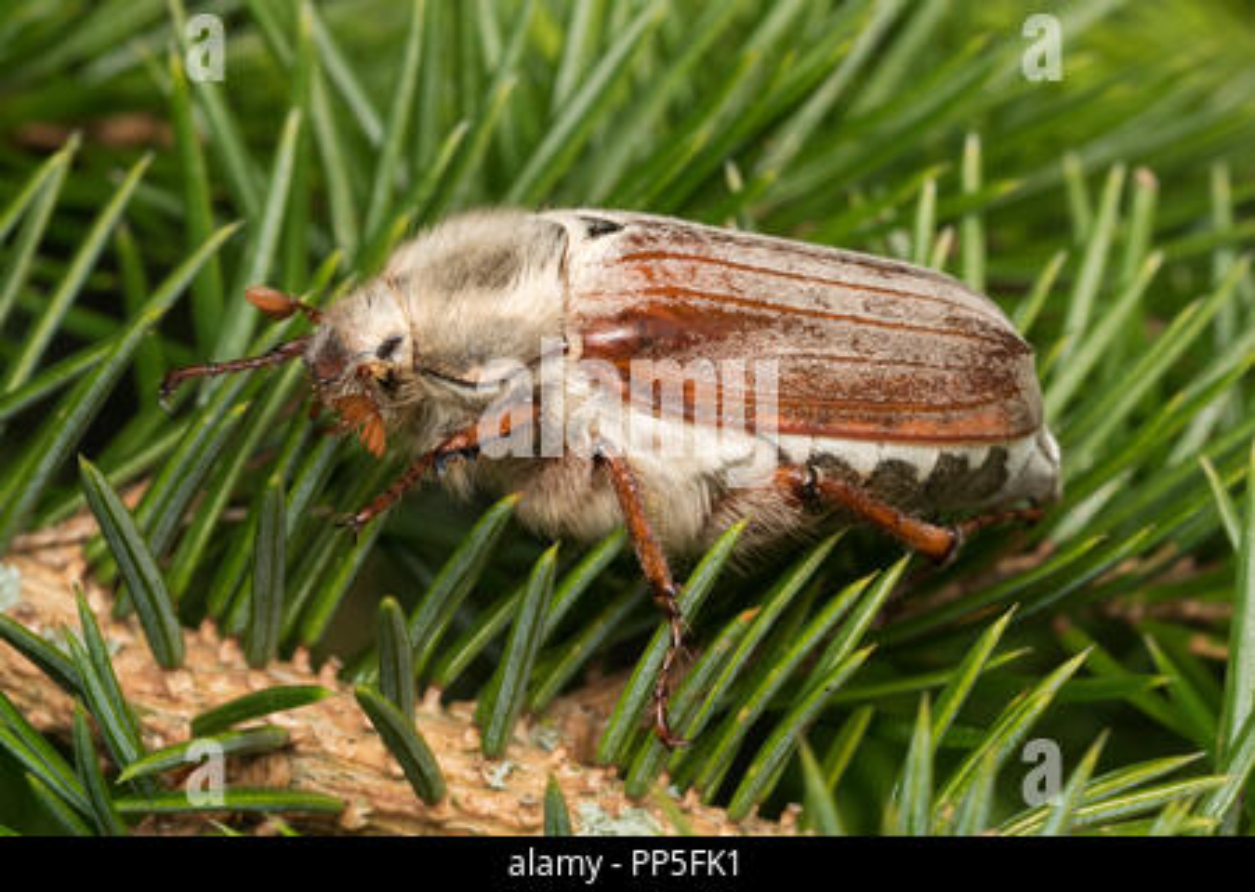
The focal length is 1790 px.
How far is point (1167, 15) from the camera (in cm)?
8.3
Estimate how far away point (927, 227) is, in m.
0.07
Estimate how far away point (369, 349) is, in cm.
6.2
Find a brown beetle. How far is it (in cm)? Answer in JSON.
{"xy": [684, 386], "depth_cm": 6.3}
